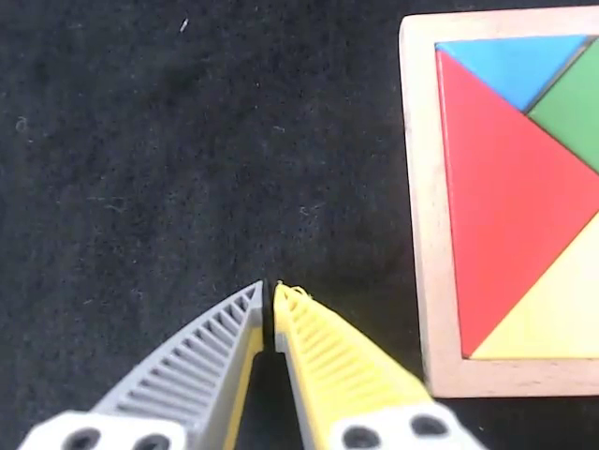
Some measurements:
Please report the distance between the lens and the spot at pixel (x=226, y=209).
Close to 14.0 cm.
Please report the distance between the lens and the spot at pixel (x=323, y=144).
Close to 14.1 cm.
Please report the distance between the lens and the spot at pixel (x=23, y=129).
Close to 14.7 cm.
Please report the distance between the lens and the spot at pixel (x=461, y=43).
Close to 13.8 cm.
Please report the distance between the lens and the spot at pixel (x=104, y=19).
Close to 15.1 cm.
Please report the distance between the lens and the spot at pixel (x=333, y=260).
Close to 13.6 cm.
